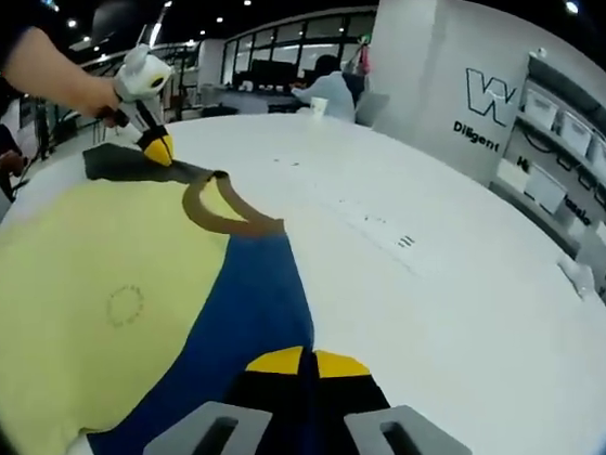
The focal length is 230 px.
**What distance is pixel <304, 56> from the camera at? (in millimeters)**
About 3472 mm from the camera.

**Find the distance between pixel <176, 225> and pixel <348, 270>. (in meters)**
Close to 0.156 m.

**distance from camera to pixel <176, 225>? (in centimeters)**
The camera is 18.7 cm from pixel <176, 225>.

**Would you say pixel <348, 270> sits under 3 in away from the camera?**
no

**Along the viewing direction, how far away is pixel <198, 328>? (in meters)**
Its depth is about 0.114 m.

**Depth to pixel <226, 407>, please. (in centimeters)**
The depth is 5.4 cm.

